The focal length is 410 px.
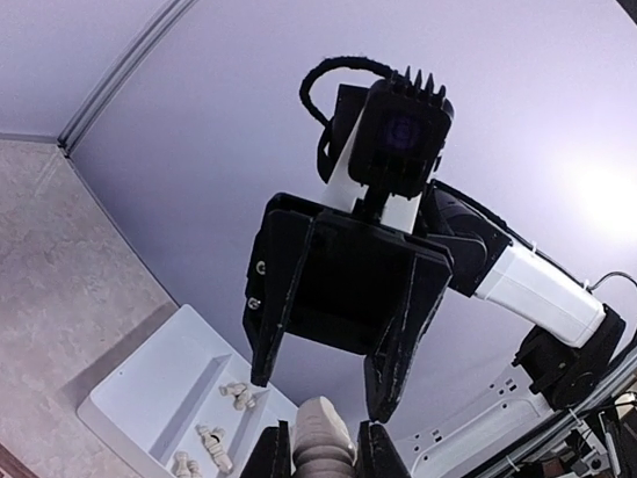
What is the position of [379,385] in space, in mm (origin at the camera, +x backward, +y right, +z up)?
(-174, 28, -66)

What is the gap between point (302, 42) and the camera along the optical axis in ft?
2.030

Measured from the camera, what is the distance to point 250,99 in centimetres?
64.3

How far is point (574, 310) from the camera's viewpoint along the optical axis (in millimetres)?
345

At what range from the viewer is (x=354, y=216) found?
0.674 feet

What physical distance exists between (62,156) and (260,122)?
36.5 cm

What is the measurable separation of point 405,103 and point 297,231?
0.071 m

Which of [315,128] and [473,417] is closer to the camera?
[473,417]

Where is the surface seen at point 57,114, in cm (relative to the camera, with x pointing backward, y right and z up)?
(-62.4, -47.9, 22.9)

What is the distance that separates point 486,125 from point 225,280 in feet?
1.646

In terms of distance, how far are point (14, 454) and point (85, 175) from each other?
1.944 ft

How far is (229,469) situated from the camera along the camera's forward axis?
42.8 cm

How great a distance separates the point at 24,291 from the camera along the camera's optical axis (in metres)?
0.380

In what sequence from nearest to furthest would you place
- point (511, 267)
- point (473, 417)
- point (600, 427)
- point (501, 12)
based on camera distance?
point (511, 267), point (473, 417), point (501, 12), point (600, 427)

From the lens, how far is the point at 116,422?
1.194 feet

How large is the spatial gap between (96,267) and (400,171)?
1.644ft

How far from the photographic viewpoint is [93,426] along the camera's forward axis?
33.2 cm

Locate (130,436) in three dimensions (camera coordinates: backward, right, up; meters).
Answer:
(-0.331, -0.178, -0.188)

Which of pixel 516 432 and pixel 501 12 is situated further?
pixel 516 432

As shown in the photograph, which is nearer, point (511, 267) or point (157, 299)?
point (511, 267)

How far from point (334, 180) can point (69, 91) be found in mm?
640

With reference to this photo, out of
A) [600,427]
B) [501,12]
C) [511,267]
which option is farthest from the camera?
[600,427]

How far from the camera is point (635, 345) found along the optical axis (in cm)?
58.4
